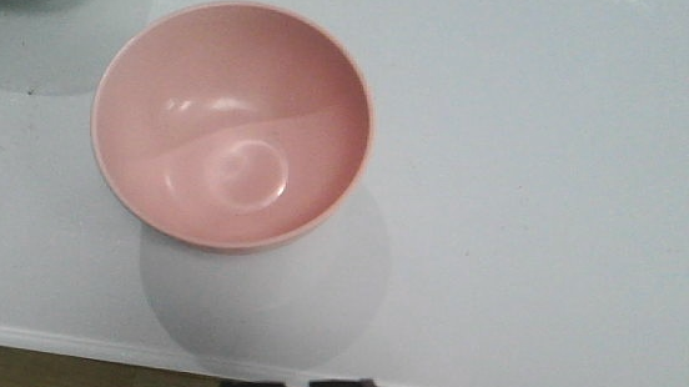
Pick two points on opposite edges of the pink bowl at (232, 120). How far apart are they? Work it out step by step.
Physical size ≈ 13.5 cm
Edge pixels: (102, 81), (361, 168)
Apparent size = sqrt((361 - 102)^2 + (168 - 81)^2) = 273 px
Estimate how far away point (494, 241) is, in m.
0.345
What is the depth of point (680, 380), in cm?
32.2
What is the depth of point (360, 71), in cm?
31.4
